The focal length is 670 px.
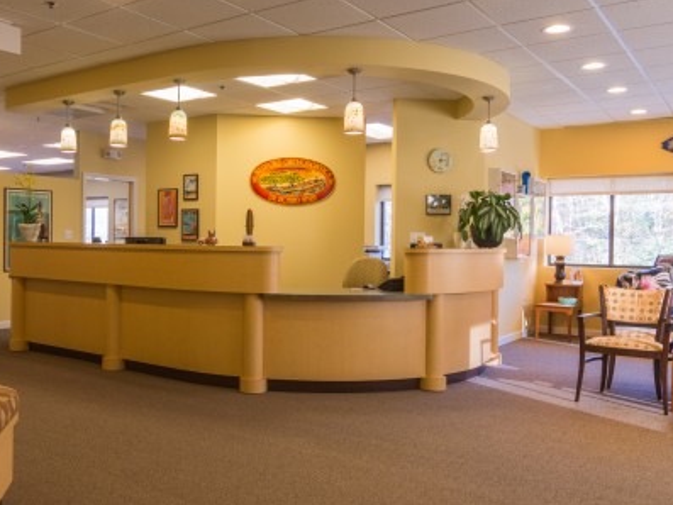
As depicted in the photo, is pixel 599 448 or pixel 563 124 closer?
pixel 599 448

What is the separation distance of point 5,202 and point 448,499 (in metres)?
7.82

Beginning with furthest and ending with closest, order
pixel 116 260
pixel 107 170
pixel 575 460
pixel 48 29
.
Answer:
pixel 107 170 → pixel 116 260 → pixel 48 29 → pixel 575 460

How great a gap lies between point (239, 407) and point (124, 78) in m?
3.32

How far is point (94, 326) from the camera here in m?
6.43

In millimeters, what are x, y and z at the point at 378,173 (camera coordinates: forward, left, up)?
(11991, -682, 1395)

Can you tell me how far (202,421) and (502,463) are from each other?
6.37 feet

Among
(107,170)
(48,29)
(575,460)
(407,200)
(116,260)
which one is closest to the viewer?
(575,460)

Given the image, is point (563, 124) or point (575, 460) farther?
point (563, 124)

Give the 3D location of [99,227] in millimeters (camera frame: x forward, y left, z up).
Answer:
(15676, 5840, 604)

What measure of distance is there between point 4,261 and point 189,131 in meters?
3.32

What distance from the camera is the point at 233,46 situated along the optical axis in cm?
563

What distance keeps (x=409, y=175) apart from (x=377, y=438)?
3.89 metres

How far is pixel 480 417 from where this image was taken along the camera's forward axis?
5.14m

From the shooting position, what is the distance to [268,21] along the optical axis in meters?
5.14

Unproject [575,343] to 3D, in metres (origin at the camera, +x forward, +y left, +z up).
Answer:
(9.24, -3.00, -1.16)

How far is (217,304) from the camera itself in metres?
5.64

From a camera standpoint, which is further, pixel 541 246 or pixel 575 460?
pixel 541 246

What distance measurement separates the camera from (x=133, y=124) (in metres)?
9.21

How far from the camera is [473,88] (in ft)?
21.7

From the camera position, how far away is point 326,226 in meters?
8.71

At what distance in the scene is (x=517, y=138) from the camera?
9.76 meters

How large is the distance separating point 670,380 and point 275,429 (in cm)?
421
